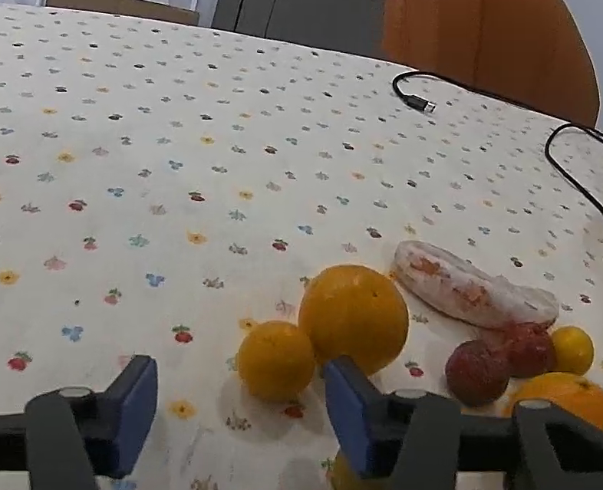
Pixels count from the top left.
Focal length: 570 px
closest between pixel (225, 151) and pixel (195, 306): pixel (195, 306)
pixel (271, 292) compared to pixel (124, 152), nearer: pixel (271, 292)
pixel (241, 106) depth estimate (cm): 36.2
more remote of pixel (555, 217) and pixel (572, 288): pixel (555, 217)
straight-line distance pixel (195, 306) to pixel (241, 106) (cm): 19.0
